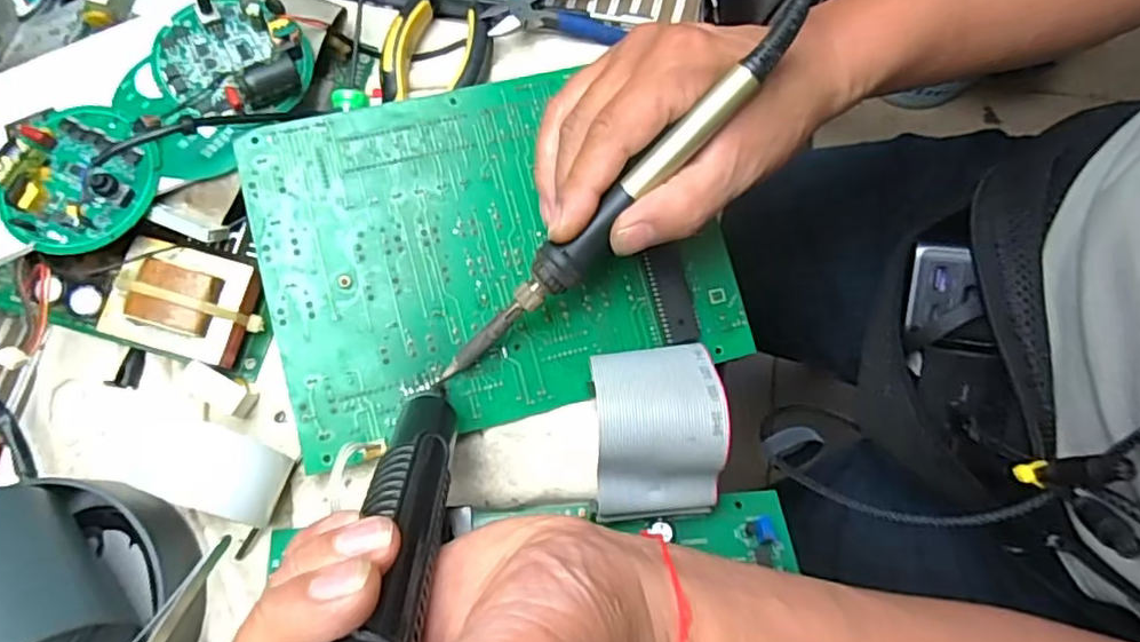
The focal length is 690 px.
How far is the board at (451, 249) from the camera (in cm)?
31.9
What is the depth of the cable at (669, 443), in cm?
29.3
